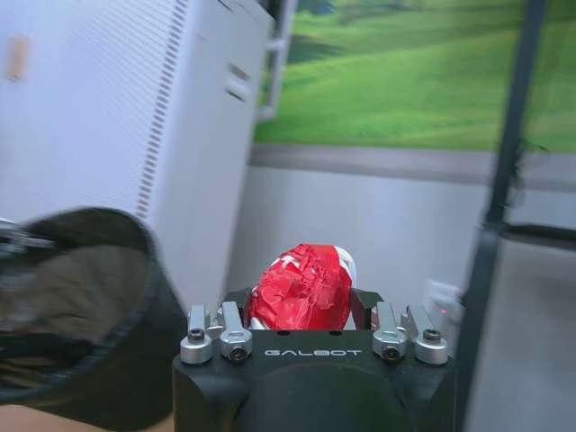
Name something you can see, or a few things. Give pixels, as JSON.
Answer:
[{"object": "bin", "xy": [85, 307]}, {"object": "red scrap", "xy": [301, 286]}]

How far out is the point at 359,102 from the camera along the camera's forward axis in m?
0.968

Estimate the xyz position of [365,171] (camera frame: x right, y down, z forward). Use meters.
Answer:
(0.220, -0.127, 0.947)

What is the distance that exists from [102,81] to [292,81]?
559 millimetres

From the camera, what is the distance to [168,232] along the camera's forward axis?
729mm

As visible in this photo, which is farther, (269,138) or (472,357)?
(269,138)

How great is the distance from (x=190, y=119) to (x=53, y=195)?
0.400 meters

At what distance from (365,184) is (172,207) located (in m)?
0.504

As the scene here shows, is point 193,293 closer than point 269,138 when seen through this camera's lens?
Yes

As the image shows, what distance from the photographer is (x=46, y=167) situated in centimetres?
84.6

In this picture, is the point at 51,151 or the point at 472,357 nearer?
the point at 472,357

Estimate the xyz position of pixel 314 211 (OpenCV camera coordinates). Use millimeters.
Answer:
(90, -20, 1032)

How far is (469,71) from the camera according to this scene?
2.652 ft

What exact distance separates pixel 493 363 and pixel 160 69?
0.915 m

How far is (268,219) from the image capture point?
3.710 ft

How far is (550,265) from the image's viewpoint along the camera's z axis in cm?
70.1

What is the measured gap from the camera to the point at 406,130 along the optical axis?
888 millimetres

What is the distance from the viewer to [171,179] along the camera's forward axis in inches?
27.92
